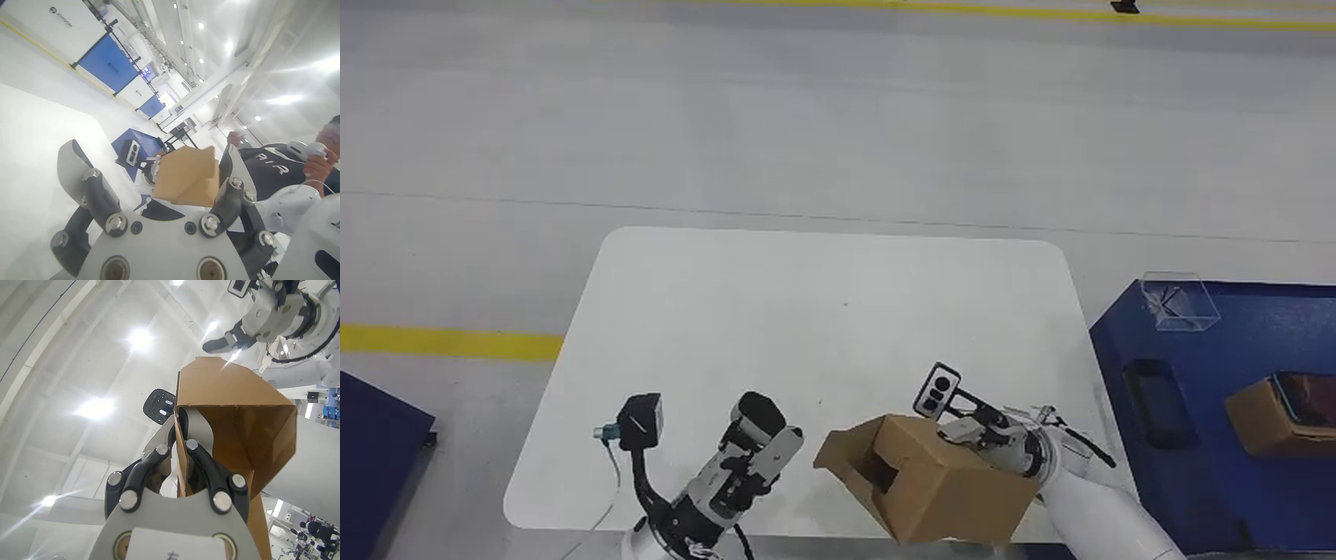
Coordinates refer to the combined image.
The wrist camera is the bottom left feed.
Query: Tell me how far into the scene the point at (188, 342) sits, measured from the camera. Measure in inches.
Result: 158.4 inches
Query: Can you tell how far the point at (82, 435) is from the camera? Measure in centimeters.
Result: 404.6 centimeters
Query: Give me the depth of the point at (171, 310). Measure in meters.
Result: 3.703 meters
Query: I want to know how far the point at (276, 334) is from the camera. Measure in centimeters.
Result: 18.2 centimeters
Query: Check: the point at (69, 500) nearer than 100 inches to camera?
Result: No
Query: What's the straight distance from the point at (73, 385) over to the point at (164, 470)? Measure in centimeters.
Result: 468.8 centimeters
